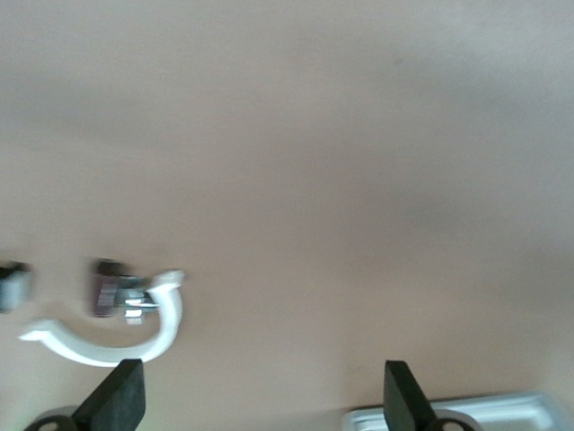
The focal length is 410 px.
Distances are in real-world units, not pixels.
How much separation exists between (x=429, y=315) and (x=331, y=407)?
0.202 metres

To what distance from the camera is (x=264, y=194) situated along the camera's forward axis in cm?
40.9

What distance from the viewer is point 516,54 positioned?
1.164 ft

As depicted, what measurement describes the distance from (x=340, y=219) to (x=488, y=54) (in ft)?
0.655

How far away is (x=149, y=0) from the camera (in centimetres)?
32.7

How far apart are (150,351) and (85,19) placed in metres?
0.358

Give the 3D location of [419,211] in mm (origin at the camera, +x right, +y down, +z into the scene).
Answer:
(138, -4, 425)

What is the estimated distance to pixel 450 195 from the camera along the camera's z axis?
417 millimetres

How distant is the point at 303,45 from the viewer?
1.134 ft

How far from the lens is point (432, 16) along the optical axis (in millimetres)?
338

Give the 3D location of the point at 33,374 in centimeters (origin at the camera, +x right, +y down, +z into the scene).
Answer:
(-32.8, 20.6, 51.9)

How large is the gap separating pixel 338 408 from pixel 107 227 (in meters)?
0.399

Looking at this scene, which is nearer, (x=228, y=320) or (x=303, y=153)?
(x=303, y=153)

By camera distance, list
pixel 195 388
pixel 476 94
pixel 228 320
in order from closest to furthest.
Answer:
pixel 476 94, pixel 228 320, pixel 195 388

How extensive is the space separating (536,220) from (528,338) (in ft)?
0.597

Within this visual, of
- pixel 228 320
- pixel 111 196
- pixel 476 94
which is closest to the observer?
pixel 476 94

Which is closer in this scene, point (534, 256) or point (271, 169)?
point (271, 169)

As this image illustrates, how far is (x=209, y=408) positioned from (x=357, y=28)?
506mm

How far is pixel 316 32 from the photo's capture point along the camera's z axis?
13.44 inches

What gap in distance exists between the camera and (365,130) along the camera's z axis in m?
0.382

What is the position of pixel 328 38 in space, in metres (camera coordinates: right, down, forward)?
(0.034, -0.147, 0.344)

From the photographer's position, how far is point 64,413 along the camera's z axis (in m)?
0.555

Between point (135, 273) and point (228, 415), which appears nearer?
point (135, 273)
